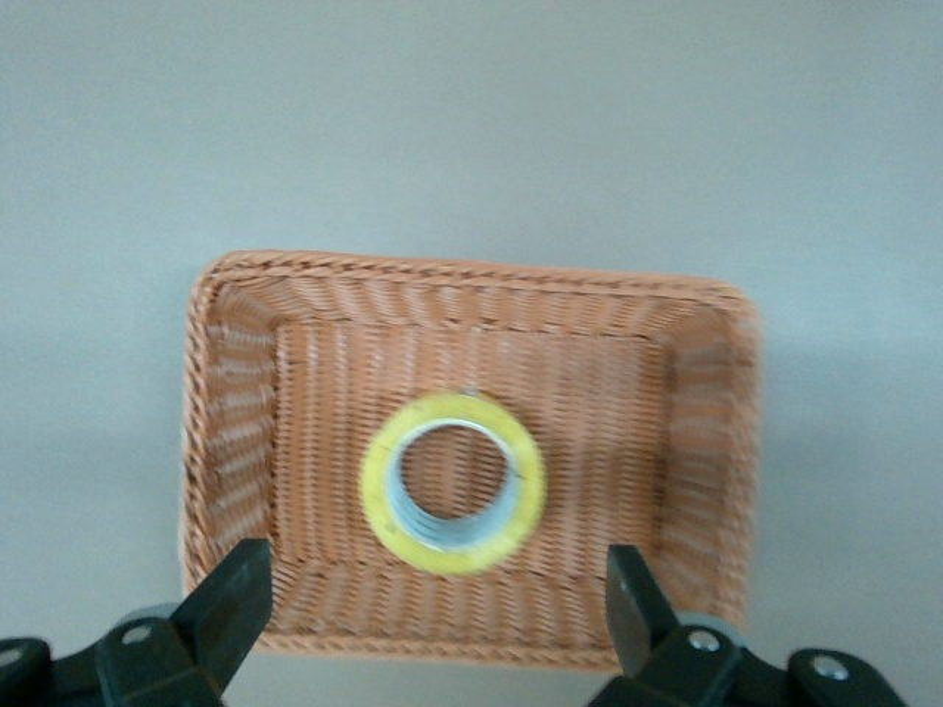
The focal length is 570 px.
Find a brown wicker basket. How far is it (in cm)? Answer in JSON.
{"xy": [626, 371], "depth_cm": 39.9}
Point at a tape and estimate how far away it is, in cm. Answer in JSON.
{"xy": [439, 545], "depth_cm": 36.0}
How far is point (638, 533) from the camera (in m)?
0.41
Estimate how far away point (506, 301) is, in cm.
36.2
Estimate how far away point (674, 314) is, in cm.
36.6
